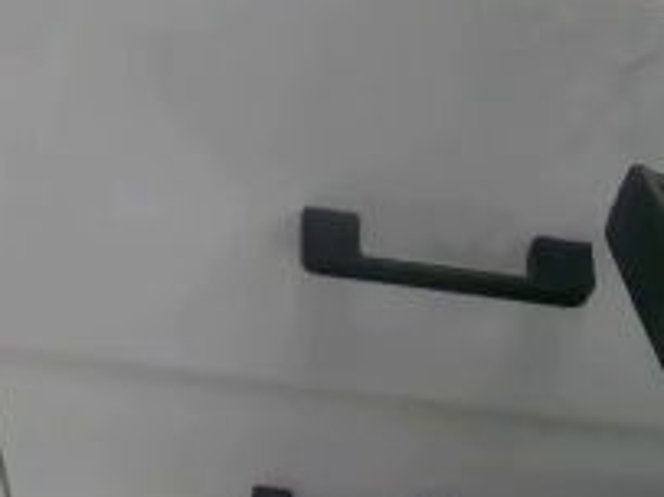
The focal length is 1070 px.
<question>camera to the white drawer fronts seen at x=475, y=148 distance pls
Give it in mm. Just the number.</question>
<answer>358</answer>
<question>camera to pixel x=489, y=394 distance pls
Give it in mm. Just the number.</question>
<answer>470</answer>
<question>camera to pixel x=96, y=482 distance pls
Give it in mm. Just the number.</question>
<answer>557</answer>
